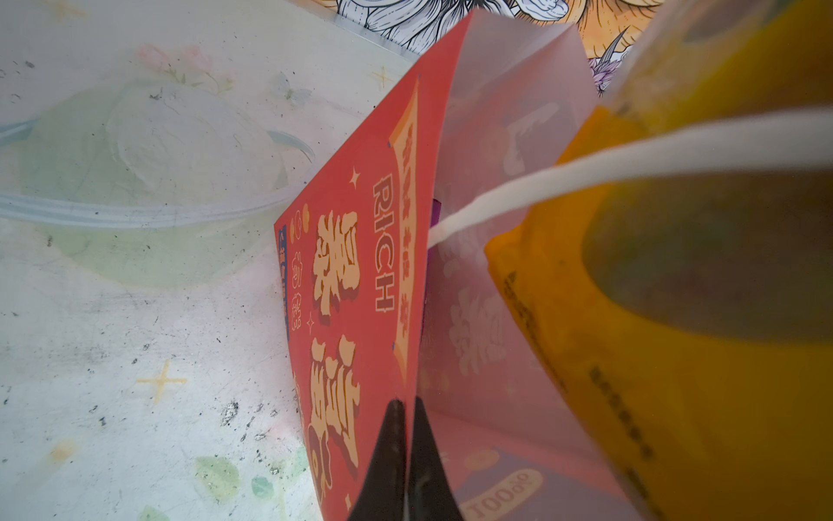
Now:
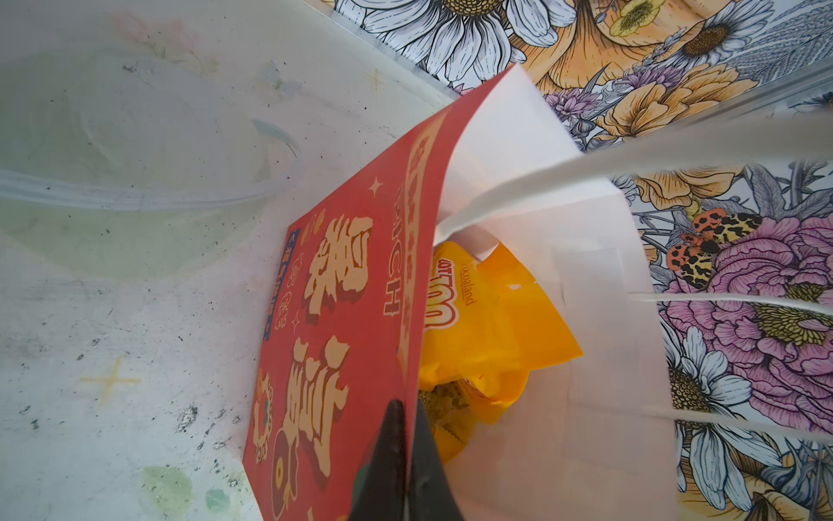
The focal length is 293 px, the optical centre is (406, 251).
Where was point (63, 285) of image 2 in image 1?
[116, 298]
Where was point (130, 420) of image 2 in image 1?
[181, 416]
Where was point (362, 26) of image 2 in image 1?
[366, 26]
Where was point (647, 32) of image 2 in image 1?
out of view
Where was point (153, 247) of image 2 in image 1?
[188, 258]
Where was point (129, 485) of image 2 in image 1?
[184, 473]
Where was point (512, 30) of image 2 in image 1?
[518, 8]
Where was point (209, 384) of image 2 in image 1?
[247, 381]
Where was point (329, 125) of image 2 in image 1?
[340, 127]
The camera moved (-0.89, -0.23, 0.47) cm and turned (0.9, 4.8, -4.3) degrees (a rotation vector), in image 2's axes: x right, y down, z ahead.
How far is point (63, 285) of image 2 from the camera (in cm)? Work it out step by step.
Match in image 1: (116, 298)
Lens distortion: small
Without the rotation = (116, 298) rotated by (-0.9, -4.8, 4.3) degrees = (59, 282)
Disparity in x = 59 − 63 = -4 px, too small to triangulate
Estimated depth ≈ 21.5 cm
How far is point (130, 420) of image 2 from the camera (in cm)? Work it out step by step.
Match in image 1: (181, 416)
Lens distortion: small, but non-square pixels can throw off triangulation
Estimated depth ≈ 22.2 cm
